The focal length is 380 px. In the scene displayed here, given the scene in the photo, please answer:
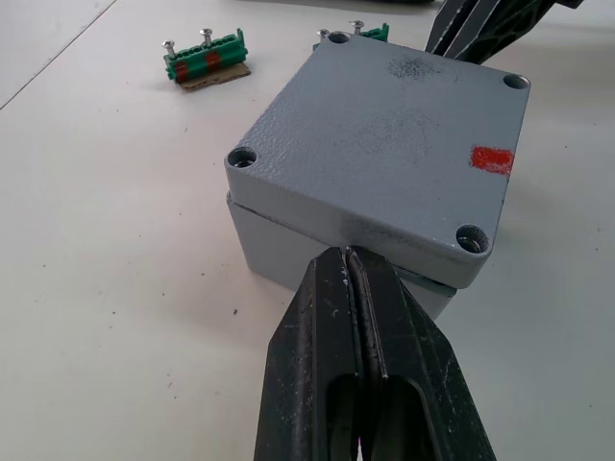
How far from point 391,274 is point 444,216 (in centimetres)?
1.9

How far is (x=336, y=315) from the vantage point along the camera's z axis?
0.231ft

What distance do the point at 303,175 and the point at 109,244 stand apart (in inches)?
4.07

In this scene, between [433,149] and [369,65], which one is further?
[369,65]

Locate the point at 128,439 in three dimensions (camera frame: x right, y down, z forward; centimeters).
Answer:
(-5.5, 6.4, 11.3)

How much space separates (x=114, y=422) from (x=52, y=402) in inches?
0.92

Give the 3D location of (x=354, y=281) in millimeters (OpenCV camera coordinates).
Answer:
(11, 12, 87)

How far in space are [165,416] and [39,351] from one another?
54 millimetres

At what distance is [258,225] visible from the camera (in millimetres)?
113

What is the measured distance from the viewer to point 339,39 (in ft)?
0.449

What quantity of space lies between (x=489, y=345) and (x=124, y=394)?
122 mm

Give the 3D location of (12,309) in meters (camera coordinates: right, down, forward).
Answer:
(-0.112, 0.031, 0.141)

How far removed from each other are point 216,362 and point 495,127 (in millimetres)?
114

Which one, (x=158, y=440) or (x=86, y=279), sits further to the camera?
(x=86, y=279)

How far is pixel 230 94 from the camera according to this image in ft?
0.705

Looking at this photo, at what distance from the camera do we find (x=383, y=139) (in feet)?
0.343

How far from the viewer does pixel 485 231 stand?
8.7cm

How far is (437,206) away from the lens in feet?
0.299

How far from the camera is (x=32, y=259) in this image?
0.154 metres

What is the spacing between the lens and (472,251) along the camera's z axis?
0.087m

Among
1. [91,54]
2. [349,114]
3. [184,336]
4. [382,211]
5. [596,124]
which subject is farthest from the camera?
[91,54]

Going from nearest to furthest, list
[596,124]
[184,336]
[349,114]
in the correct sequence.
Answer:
[349,114]
[184,336]
[596,124]

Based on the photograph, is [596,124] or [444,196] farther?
[596,124]
